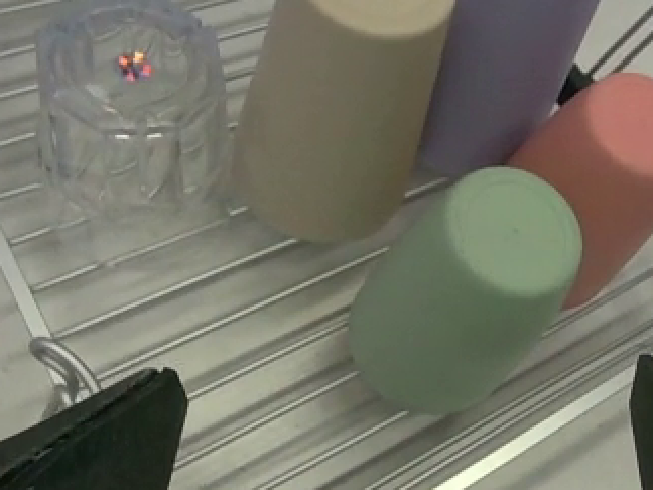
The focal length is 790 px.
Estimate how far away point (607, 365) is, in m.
0.443
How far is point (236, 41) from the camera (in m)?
0.461
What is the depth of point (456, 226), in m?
0.272
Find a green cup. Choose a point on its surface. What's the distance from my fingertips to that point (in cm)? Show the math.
Where the fingertips would meet: pixel (398, 418), depth ≈ 14.8 cm
Green cup: pixel (466, 291), depth ≈ 27.2 cm
Ahead = object depth - fingertip depth = 27.2 - 14.8 = 12.4 cm
Right of the fingertips ≈ 1.7 cm
Down from the fingertips ≈ -2.3 cm
Total distance = √(ahead² + right² + down²) = √(12.4² + 1.7² + (-2.3)²) = 12.7 cm
